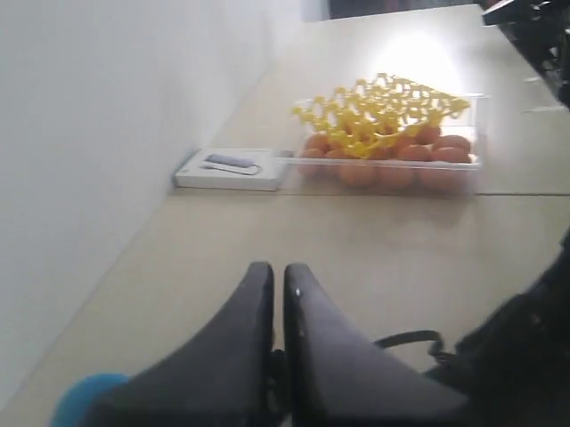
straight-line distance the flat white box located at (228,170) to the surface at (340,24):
101cm.
